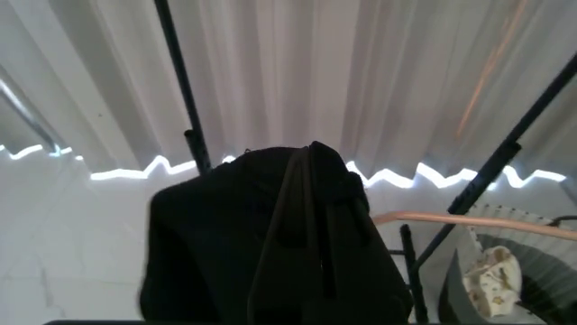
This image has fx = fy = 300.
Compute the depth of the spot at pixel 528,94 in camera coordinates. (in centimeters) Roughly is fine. 114
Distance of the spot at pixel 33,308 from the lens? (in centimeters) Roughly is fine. 109
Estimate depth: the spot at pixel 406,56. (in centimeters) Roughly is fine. 104
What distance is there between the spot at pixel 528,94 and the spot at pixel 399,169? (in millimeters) 590
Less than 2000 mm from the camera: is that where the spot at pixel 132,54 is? Yes.
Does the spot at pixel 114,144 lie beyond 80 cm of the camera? Yes.
